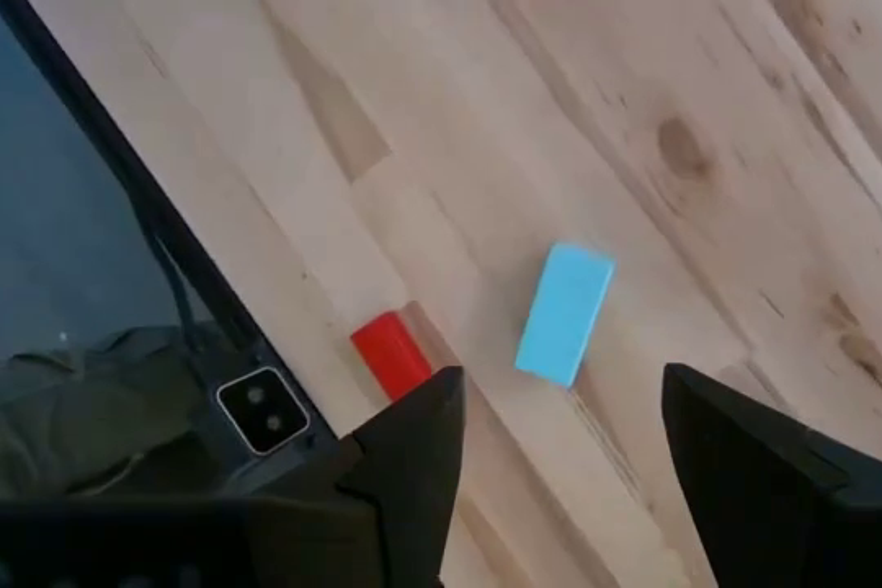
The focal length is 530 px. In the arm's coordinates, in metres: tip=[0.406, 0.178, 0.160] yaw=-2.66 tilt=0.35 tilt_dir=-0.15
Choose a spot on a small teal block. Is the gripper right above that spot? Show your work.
Small teal block: at (577, 275)
Spot straight below the gripper: (635, 284)
Error right in the image ~ -0.023 m
Error up in the image ~ 0.008 m
Image right, in the arm's axes = (cos(yaw), sin(yaw)) = (cos(-2.66), sin(-2.66)) = (-0.886, -0.463)
Image up, in the arm's axes = (-sin(yaw), cos(yaw)) = (0.463, -0.886)
Move = error right * image right + error up * image up = -0.023 * (-0.886, -0.463) + 0.008 * (0.463, -0.886) = (0.024, 0.004) m
New position = tip + move = (0.406, 0.178) + (0.024, 0.004) = (0.430, 0.182) m
Length of the move = sqrt(0.024**2 + 0.004**2) = 0.024 m
Lined up (within 0.02 m)? 0.024 >= 0.02, so no
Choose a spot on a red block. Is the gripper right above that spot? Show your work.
Red block: at (384, 342)
Spot straight below the gripper: (635, 284)
Error right in the image ~ -0.129 m
Error up in the image ~ -0.034 m
Image right, in the arm's axes = (cos(yaw), sin(yaw)) = (cos(-2.66), sin(-2.66)) = (-0.886, -0.463)
Image up, in the arm's axes = (-sin(yaw), cos(yaw)) = (0.463, -0.886)
Move = error right * image right + error up * image up = -0.129 * (-0.886, -0.463) + (-0.034) * (0.463, -0.886) = (0.099, 0.090) m
New position = tip + move = (0.406, 0.178) + (0.099, 0.090) = (0.505, 0.268) m
Length of the move = sqrt(0.099**2 + 0.090**2) = 0.134 m
Lined up (within 0.02 m)? 0.134 >= 0.02, so no
